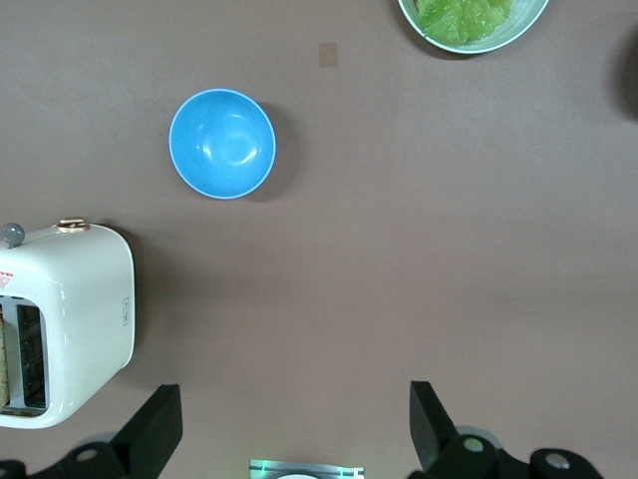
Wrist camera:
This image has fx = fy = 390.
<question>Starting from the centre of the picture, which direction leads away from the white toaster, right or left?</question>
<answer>right</answer>
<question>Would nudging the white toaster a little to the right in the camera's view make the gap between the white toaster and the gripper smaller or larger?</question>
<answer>smaller</answer>
